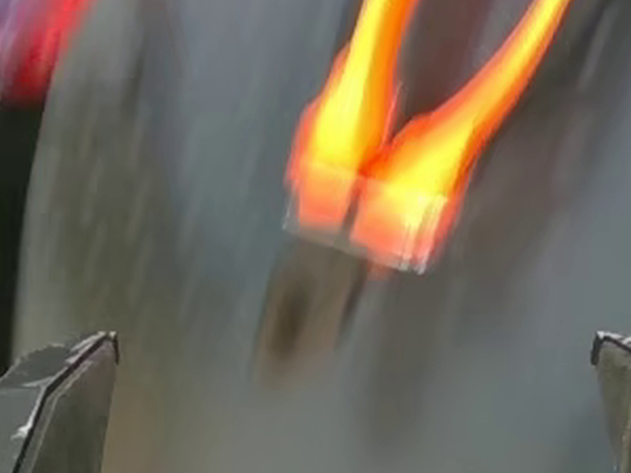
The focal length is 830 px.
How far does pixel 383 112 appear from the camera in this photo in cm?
21.4

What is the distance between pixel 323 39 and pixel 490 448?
126mm

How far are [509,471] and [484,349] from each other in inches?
1.46

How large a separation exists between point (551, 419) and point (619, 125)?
0.262ft

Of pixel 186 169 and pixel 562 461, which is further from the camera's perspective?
pixel 186 169

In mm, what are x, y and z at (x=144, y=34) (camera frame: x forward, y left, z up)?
(282, 57, 66)

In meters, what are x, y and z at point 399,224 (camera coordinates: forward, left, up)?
(0.204, -0.020, 0.003)

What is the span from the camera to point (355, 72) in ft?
0.687

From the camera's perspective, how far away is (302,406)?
276mm

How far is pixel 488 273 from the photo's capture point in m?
0.229

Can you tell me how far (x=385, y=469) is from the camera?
0.860 ft

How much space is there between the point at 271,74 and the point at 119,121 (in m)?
0.070

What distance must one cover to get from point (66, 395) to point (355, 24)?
0.159 meters

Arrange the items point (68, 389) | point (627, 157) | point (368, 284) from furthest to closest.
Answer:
point (368, 284) → point (627, 157) → point (68, 389)

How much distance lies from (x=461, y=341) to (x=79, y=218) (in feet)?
0.530

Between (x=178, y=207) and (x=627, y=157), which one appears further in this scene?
(x=178, y=207)

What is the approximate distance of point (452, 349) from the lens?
24.0cm

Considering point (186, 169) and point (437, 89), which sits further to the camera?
point (186, 169)

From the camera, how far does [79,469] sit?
107 millimetres

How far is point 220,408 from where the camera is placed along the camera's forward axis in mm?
299

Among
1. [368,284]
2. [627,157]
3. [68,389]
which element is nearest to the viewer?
[68,389]

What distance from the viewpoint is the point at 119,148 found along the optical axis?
0.988ft

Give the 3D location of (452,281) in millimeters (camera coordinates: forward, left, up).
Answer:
(235, -38, -13)
